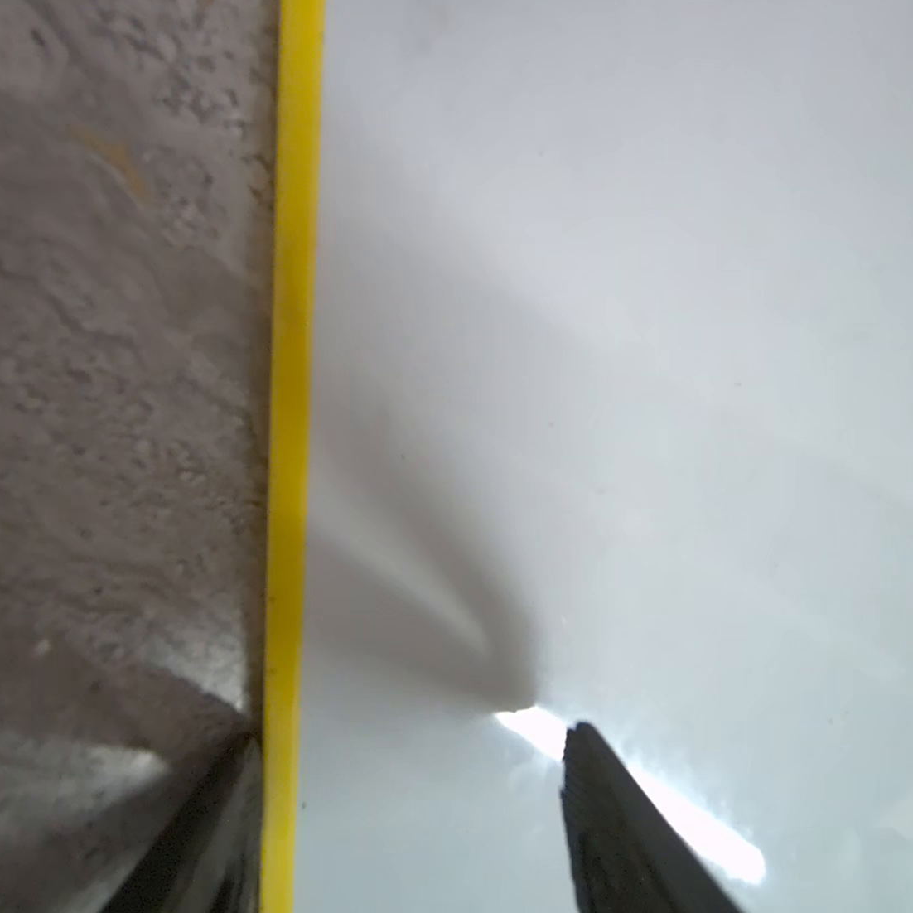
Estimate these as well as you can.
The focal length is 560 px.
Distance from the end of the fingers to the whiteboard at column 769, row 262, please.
roughly 10.1 centimeters

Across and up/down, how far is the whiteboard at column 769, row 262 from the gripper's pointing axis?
right: 6.3 centimeters, up: 6.9 centimeters

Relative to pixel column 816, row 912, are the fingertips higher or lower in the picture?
higher

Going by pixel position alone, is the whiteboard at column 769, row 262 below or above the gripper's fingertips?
above

